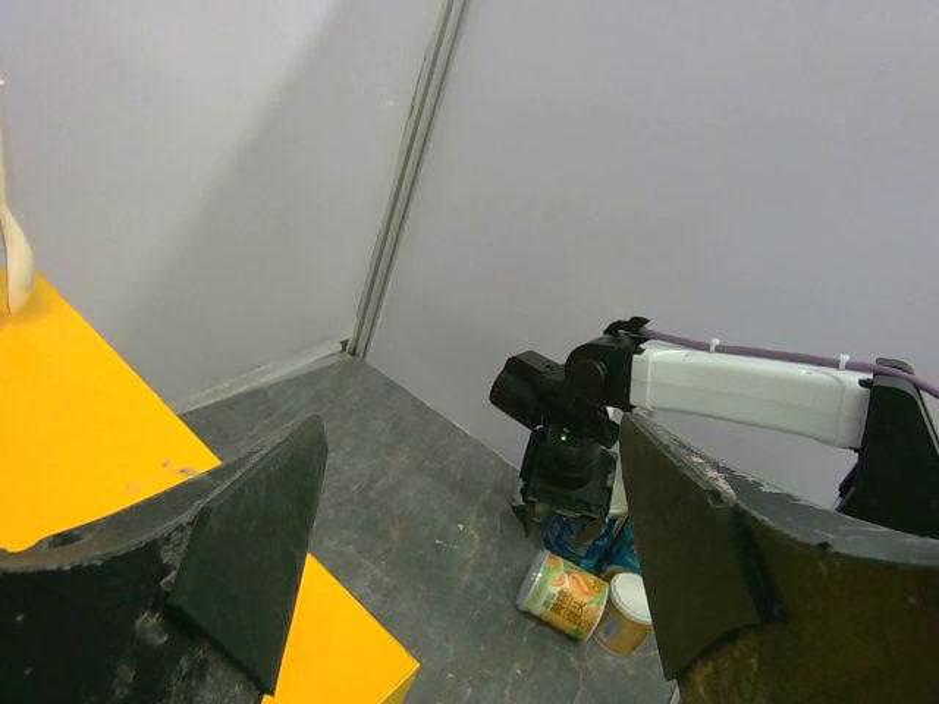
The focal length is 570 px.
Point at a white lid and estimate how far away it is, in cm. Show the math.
Location: (627, 590)
Edge pixels: (623, 574), (634, 621)
Span in pixels = sqrt((634 - 623)^2 + (621 - 574)^2) = 48 px
Real span: about 5.5 cm
Depth = focal length * real span / span in pixels = 570 * 5.5 / 48 = 65.3 cm
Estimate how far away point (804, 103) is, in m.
0.665
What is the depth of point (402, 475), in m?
0.829
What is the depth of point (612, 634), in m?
0.670
